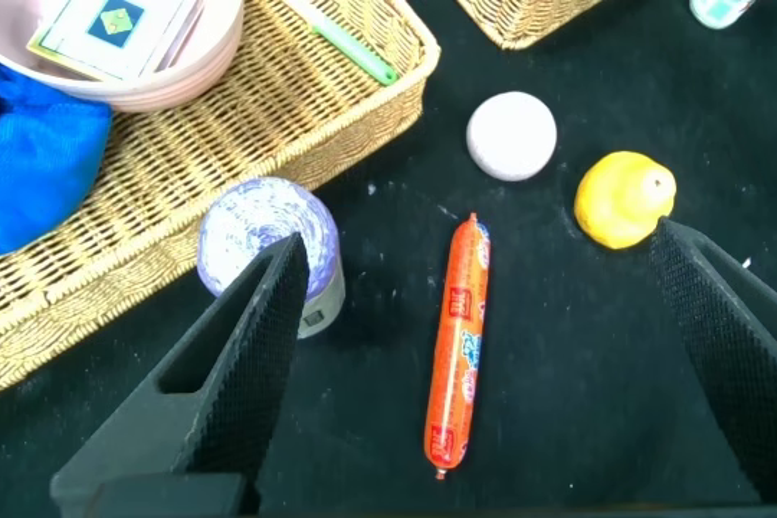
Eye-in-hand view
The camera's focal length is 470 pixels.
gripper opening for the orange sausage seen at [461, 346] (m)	0.03
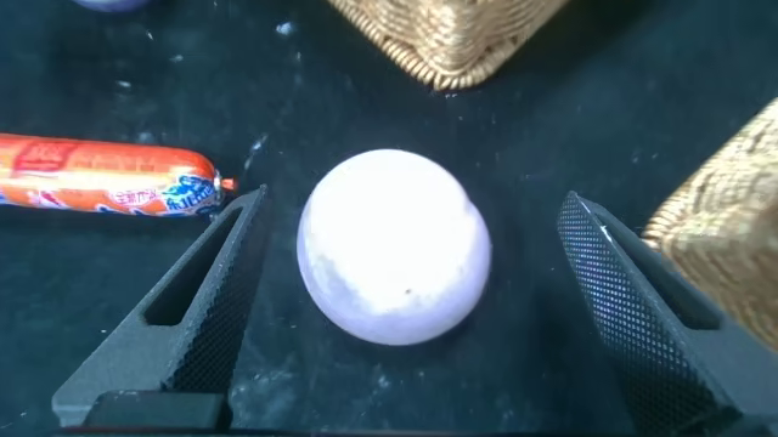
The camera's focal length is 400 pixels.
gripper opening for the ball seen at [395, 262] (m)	0.07
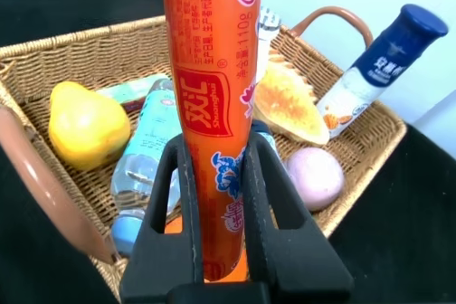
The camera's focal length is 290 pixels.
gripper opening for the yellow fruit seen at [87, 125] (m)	0.07
